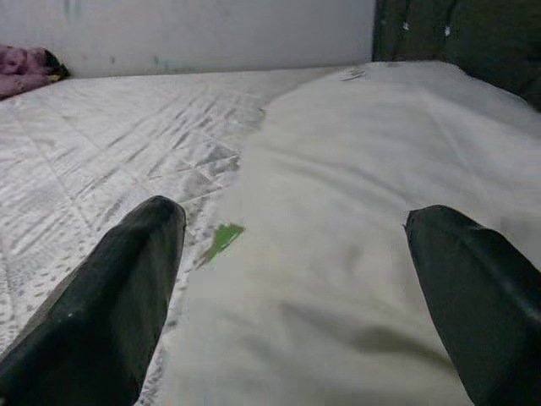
[request] Guess how far pixel x=327, y=285 is from the lens.
[reply] 16.0 centimeters.
[request] Which is farther away in this picture, pixel x=111, y=213 or pixel x=348, y=205?
[reply] Pixel x=111, y=213.
[request] Could you estimate how far pixel x=195, y=239 is from the camera?
[reply] 42.7 centimeters.
[request] Which one is deeper in the image, pixel x=395, y=96 or pixel x=112, y=203?
[reply] Pixel x=112, y=203.
[request] how far away is pixel x=182, y=97 from the camera in this shot
[reply] 105.9 centimeters.
[request] Find the real distance, not the image one, between pixel x=112, y=203 and pixel x=195, y=239.
[reply] 17.1 centimeters.
